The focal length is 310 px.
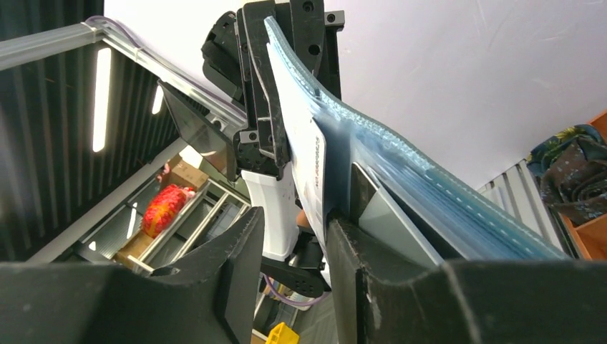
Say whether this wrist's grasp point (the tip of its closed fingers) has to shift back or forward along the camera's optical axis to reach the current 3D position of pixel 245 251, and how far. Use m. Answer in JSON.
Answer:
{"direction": "back", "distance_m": 0.050}

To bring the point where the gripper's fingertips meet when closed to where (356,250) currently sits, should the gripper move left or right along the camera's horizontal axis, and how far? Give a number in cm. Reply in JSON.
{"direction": "right", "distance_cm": 2.0}

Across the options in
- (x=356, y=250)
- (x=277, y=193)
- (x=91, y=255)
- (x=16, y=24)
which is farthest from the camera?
(x=91, y=255)

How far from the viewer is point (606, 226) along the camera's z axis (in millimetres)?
361

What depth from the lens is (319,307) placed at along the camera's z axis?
3.281 meters

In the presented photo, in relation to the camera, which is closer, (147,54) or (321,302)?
(147,54)

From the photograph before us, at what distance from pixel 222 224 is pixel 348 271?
4400 mm

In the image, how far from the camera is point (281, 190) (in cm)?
39.2

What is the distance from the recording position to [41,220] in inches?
122.89

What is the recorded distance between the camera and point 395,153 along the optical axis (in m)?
0.094

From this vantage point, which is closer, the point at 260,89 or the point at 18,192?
the point at 260,89

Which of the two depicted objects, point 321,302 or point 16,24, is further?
point 321,302

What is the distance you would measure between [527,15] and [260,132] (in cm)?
50.3

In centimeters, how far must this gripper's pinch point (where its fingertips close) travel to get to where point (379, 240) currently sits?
5.1

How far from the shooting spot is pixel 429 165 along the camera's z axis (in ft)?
0.300

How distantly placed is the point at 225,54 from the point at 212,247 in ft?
0.790

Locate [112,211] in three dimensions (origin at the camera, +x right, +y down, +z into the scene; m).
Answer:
(-2.383, 0.449, 3.921)

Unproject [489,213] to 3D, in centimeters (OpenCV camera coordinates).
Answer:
(5.2, 1.0, 8.5)

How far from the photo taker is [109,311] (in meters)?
0.035

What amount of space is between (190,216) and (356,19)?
13.829ft

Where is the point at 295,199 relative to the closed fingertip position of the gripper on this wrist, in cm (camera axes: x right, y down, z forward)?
(-0.3, 1.6, 29.2)

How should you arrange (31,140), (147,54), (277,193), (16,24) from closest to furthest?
(277,193) → (147,54) → (16,24) → (31,140)

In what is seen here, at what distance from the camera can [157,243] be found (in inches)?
148.58

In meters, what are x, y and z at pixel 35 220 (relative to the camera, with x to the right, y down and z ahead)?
(-2.620, 0.441, 3.037)

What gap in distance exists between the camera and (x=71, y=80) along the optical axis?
2428 millimetres

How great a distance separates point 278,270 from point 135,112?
11.842 feet

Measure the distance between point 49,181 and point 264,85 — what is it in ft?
11.774
